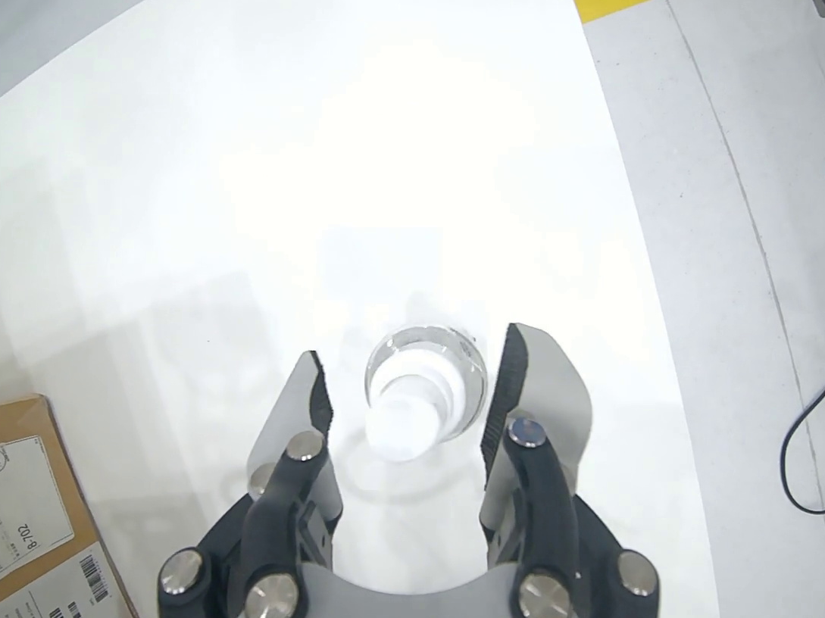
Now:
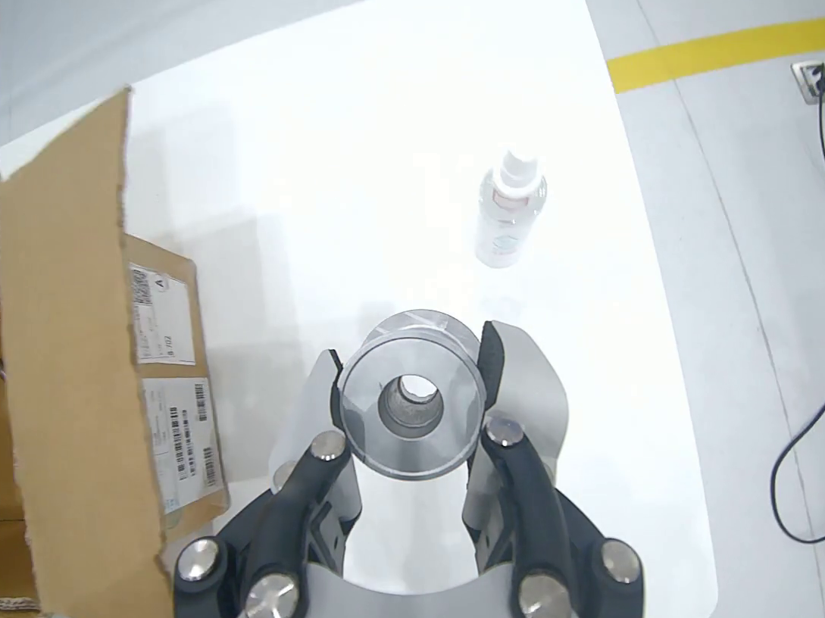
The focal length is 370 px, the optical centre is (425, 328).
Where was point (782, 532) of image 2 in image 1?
[792, 505]
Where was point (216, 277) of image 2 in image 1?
[76, 414]
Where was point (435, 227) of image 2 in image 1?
[348, 331]
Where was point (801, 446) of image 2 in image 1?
[813, 416]
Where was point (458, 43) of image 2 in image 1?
[347, 23]
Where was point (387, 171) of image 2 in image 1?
[267, 249]
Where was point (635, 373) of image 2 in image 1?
[642, 516]
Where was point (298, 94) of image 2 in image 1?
[126, 138]
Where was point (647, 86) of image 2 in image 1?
[634, 7]
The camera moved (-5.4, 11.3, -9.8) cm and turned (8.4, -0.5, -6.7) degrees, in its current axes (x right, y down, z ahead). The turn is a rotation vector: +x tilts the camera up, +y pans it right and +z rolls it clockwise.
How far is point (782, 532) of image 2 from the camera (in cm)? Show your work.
Same point in image 1: (792, 505)
Lens distortion: too large to triangulate
Depth ≈ 74.1 cm
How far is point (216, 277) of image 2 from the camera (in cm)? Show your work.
Same point in image 1: (76, 414)
Lens distortion: too large to triangulate
Depth ≈ 33.6 cm
